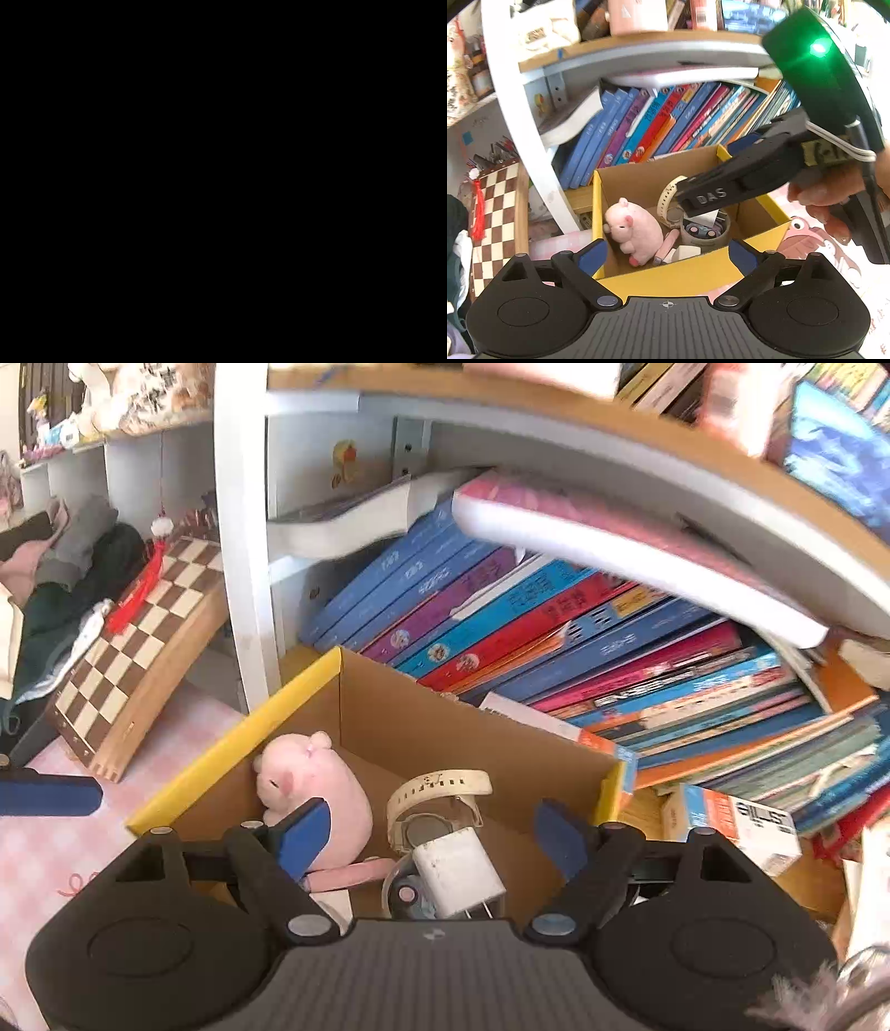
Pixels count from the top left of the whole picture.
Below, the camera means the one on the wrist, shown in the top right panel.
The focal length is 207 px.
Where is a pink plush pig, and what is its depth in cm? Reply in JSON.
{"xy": [635, 229], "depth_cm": 28.8}
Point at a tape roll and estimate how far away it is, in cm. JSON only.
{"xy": [704, 237], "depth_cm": 31.3}
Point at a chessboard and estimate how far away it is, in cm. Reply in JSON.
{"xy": [497, 215], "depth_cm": 28.1}
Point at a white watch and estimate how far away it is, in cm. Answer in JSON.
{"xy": [666, 198], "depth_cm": 33.9}
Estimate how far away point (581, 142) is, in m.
0.38
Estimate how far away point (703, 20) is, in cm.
24.7
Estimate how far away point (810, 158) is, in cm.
8.8
